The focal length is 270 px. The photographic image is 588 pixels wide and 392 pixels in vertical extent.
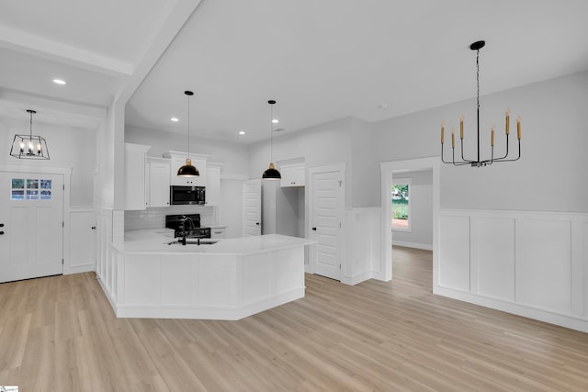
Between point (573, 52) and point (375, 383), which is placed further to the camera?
point (573, 52)

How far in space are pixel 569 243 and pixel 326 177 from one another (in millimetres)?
3397

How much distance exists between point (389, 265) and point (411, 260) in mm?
2028

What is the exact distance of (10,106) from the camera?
3814 millimetres

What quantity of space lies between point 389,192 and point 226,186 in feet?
12.5

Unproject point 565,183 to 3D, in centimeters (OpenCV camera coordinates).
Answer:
(325, -15, 328)

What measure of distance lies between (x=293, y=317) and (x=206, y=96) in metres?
3.27

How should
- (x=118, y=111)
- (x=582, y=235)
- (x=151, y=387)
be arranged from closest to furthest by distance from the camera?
(x=151, y=387) < (x=582, y=235) < (x=118, y=111)

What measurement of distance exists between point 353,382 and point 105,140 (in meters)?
4.79

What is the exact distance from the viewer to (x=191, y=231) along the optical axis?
5.46 metres

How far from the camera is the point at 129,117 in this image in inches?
195

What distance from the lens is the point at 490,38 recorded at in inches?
99.3

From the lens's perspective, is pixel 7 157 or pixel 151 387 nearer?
pixel 151 387

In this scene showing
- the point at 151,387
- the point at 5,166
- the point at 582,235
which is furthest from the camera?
the point at 5,166

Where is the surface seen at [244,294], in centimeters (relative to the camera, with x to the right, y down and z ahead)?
(-62, 125, 348)

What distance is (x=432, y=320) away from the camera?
3428 millimetres

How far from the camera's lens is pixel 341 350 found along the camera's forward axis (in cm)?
274

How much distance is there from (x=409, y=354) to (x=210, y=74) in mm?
3715

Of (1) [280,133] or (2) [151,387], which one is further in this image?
(1) [280,133]

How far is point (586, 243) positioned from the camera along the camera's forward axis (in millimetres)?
3125

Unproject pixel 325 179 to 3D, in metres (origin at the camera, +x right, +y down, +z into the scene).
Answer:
(0.60, -0.31, 5.19)

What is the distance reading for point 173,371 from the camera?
2383mm

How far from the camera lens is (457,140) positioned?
4.09 meters
